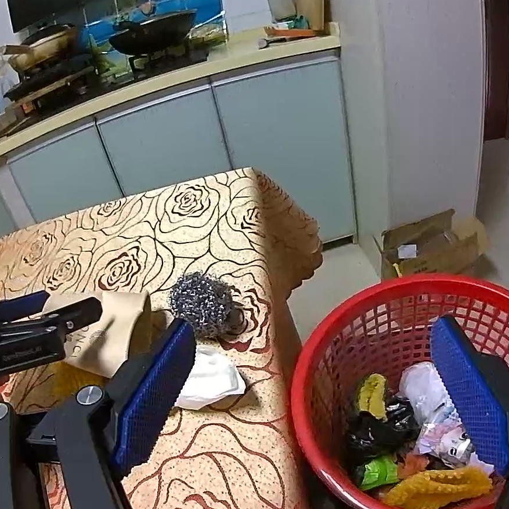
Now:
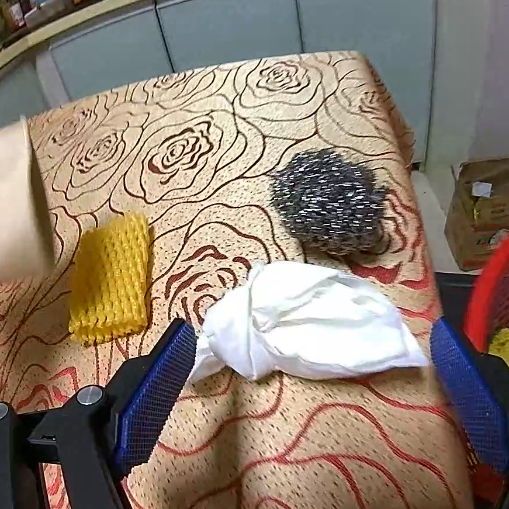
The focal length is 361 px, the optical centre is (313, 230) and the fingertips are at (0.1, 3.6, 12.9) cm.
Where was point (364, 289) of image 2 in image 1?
[216, 356]
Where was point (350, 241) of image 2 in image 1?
[212, 329]
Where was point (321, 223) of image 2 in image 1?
[193, 320]
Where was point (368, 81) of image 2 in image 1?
[253, 198]
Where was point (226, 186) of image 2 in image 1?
[149, 297]
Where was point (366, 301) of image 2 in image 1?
[216, 362]
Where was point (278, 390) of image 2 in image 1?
[179, 418]
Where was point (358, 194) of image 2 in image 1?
[210, 301]
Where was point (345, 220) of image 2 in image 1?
[206, 316]
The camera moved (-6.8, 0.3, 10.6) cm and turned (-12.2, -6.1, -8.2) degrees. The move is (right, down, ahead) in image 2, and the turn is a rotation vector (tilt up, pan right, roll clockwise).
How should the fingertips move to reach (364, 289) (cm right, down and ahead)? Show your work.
In image 1: (216, 356)
Lens distortion: too large to triangulate
Depth: about 13.7 cm
Right of the camera = (x - centre x) * depth / focal length = (364 - 313) * 13.7 / 361 = 1.9 cm
Down from the camera = (y - centre y) * depth / focal length = (289 - 230) * 13.7 / 361 = 2.2 cm
Offset = (right, down, depth) - fingertips = (1.9, 2.2, 13.7) - (0.1, 3.6, 12.9) = (1.8, -1.4, 0.8) cm
Between the fingers? maybe
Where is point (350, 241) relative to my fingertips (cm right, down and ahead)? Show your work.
In image 1: (212, 329)
Lens distortion: too large to triangulate
Depth: about 15.9 cm
Right of the camera = (x - centre x) * depth / focal length = (350 - 313) * 15.9 / 361 = 1.6 cm
Down from the camera = (y - centre y) * depth / focal length = (241 - 230) * 15.9 / 361 = 0.5 cm
Offset = (right, down, depth) - fingertips = (1.6, 0.5, 15.9) - (0.1, 3.6, 12.9) = (1.5, -3.1, 3.0) cm
Between the fingers? no
